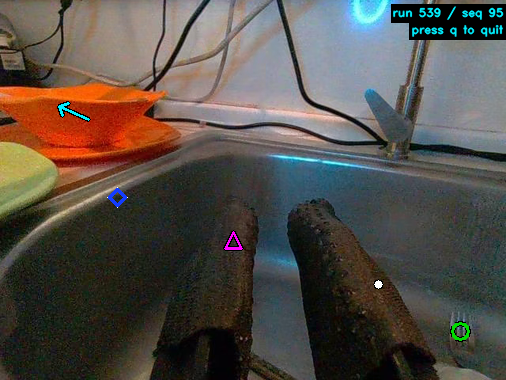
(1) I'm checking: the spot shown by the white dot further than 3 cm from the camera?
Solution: yes
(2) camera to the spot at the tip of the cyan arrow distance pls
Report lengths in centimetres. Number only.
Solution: 30.9
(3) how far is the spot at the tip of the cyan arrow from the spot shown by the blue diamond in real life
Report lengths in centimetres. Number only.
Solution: 11.9
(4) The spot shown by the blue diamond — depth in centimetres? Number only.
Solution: 27.5
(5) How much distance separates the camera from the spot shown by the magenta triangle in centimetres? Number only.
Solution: 7.6
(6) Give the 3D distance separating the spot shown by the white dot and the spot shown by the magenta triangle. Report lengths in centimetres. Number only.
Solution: 3.3
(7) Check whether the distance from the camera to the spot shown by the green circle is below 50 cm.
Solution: yes
